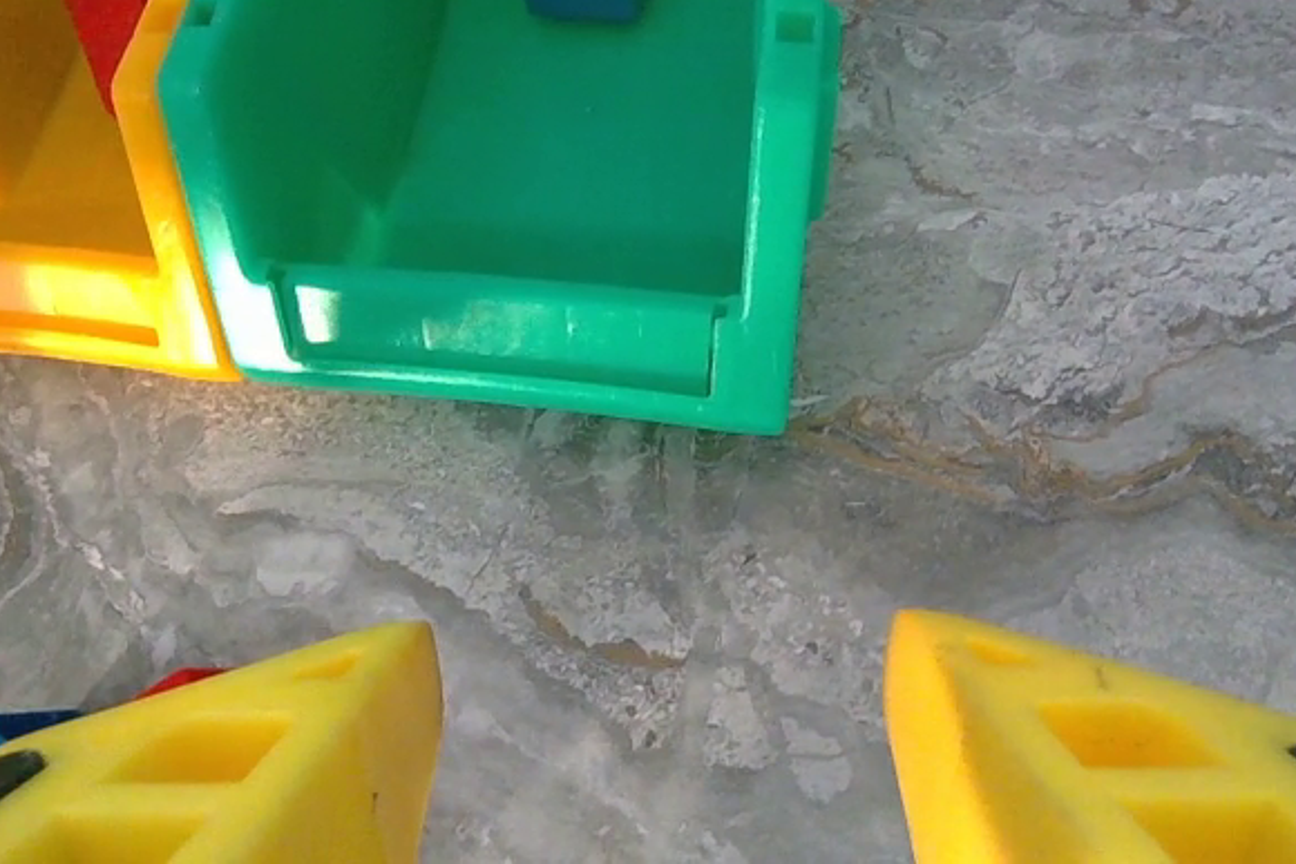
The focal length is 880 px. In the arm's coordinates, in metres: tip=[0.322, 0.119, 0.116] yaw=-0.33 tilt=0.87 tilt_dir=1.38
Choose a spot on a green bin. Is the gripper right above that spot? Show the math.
Green bin: at (774, 128)
Spot straight below the gripper: (740, 686)
Gap right in the picture ≈ 0.016 m
Gap up in the picture ≈ 0.082 m
Picture right, in the arm's axes = (cos(yaw), sin(yaw)) = (cos(-0.33), sin(-0.33)) = (0.946, -0.324)
Picture up, in the arm's axes = (-sin(yaw), cos(yaw)) = (0.324, 0.946)
Move = gap right * picture right + gap up * picture up = 0.016 * (0.946, -0.324) + 0.082 * (0.324, 0.946) = (0.042, 0.072) m
Target = tip + move = (0.322, 0.119) + (0.042, 0.072) = (0.364, 0.191) m
Distance to move = sqrt(0.042^2 + 0.072^2) = 0.083 m
Lined up (within 0.02 m)? 0.083 >= 0.02, so no
